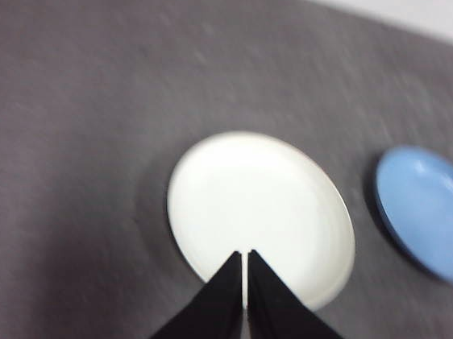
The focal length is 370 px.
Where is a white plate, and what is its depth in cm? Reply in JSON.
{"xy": [245, 191], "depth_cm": 40.7}
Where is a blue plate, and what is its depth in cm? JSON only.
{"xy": [437, 213], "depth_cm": 50.3}
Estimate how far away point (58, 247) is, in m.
0.303
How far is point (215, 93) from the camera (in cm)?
47.4
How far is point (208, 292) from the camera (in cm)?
9.2
